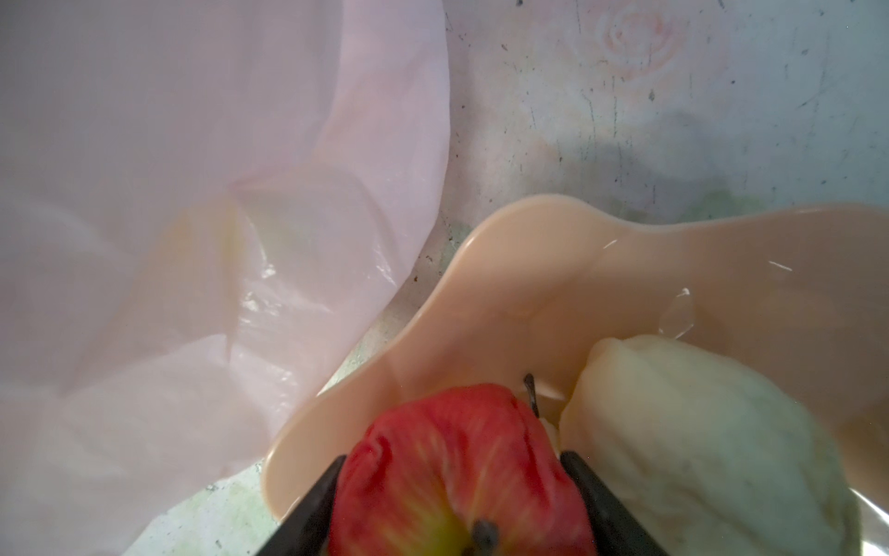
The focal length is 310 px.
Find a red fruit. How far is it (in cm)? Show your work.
Position in the image: (486, 445)
Edges: (341, 470), (563, 470)
Span in pixels = 563 - 341 = 222 px
Actual span ≈ 5.3 cm
Depth = focal length · actual span / span in pixels = 310 · 5.3 / 222 = 7.4 cm
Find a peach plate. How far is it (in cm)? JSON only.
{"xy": [770, 288], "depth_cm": 10.4}
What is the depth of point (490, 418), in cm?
7.9
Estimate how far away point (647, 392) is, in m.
0.10
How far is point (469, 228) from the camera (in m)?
0.16
